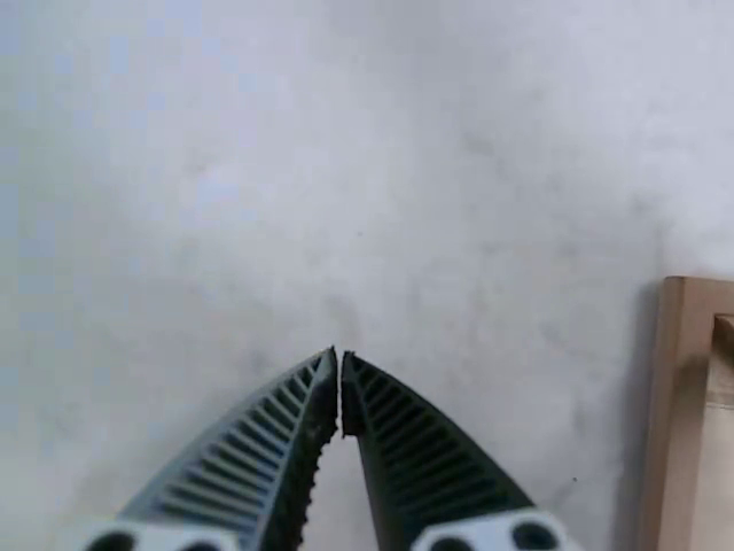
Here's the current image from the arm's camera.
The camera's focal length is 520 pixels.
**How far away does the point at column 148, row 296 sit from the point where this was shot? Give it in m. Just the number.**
0.135

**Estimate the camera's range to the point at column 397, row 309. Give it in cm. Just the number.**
14.0

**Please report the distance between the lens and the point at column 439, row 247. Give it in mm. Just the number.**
141

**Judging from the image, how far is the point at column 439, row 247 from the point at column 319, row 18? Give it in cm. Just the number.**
6.9

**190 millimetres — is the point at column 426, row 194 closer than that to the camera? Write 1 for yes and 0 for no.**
1

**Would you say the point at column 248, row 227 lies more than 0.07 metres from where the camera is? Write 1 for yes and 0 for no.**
1

